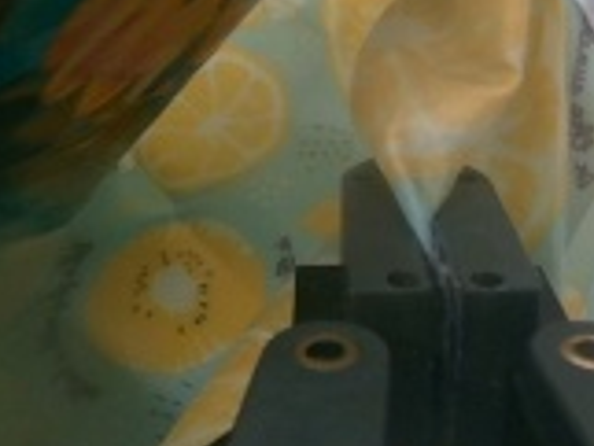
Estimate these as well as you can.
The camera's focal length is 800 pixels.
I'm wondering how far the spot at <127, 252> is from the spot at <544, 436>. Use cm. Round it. 16 cm.
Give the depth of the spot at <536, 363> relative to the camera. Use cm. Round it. 7 cm.
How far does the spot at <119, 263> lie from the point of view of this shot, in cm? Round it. 21 cm.
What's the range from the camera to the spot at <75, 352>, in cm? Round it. 19 cm.
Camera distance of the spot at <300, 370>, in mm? 70 mm.
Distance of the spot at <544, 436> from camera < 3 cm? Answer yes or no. No.
